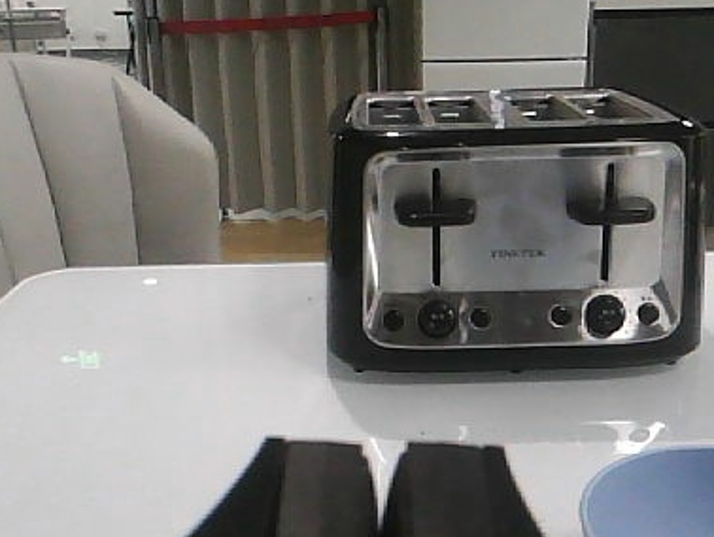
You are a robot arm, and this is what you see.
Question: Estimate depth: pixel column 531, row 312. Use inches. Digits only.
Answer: 24.8

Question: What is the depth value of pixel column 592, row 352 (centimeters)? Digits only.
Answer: 63.1

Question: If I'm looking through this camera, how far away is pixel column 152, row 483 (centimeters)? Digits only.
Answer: 52.7

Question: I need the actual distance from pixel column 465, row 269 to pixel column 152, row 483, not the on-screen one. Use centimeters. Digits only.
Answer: 24.7

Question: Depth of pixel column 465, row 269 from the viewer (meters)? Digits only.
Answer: 0.628

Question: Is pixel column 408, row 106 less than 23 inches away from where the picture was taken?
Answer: No

